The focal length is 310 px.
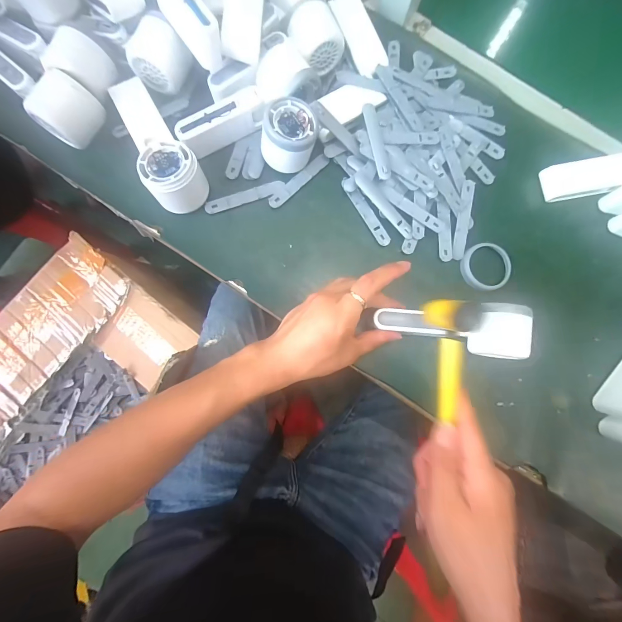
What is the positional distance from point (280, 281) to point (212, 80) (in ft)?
0.751

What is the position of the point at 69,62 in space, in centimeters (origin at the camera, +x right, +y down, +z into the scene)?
(-25.5, -26.2, 32.4)

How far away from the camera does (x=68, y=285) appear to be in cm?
55.1

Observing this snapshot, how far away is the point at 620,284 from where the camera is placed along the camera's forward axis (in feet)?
1.258

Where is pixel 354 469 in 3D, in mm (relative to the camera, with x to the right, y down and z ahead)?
(73, 265, 513)

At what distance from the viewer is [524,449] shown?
0.345 m

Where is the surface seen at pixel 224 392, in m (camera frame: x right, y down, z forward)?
(-0.081, 0.076, 0.288)

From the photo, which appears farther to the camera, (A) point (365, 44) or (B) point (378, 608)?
(B) point (378, 608)

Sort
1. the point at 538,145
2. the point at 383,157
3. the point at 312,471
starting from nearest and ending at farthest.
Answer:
the point at 383,157
the point at 538,145
the point at 312,471

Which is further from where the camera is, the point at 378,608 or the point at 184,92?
the point at 378,608

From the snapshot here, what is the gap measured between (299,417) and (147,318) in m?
0.467

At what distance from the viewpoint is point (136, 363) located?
22.06 inches

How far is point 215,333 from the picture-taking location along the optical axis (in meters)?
0.489

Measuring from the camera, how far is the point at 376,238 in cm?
36.2

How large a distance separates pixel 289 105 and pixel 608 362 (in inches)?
18.65

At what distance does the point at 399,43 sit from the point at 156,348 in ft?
1.949

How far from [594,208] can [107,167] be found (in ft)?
1.961

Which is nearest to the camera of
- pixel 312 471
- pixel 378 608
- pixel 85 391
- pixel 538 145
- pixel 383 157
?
pixel 383 157

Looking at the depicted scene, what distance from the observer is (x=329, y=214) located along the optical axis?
0.363m

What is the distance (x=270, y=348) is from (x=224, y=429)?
8.26 inches

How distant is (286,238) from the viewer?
14.10 inches

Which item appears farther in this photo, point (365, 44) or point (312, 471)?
point (312, 471)

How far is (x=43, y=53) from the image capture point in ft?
1.069
